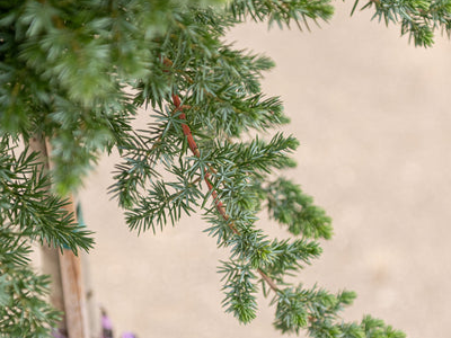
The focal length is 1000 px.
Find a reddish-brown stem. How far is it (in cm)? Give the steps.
Location: (211, 186)
Opposite edges: (173, 96), (276, 292)
Apparent size = sqrt((276 - 173)^2 + (292 - 96)^2) = 221 px
True size ≈ 11.7 cm
Depth = focal length * true size / apparent size = 1000 * 11.7 / 221 = 52.9 cm
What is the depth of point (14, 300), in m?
0.51
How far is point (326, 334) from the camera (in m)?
0.57
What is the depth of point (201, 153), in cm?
52.2
